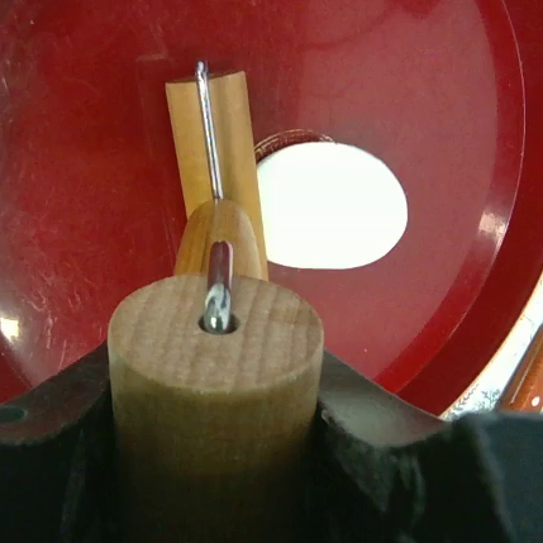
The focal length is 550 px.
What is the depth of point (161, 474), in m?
0.08
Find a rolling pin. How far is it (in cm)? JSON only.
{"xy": [215, 333], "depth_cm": 9.0}
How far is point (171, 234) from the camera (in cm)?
23.5
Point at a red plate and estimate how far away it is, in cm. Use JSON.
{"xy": [398, 39], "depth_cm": 24.5}
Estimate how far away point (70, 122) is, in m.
0.20
